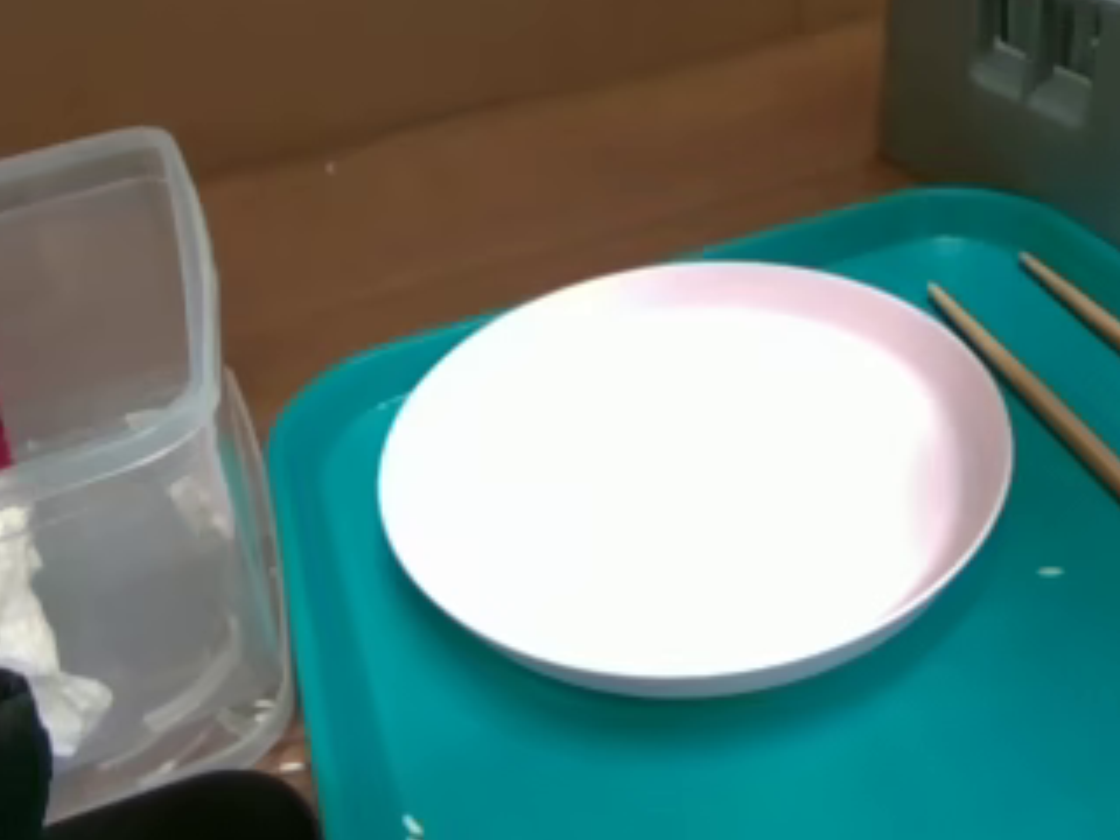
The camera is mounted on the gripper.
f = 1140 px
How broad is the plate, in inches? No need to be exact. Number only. 7
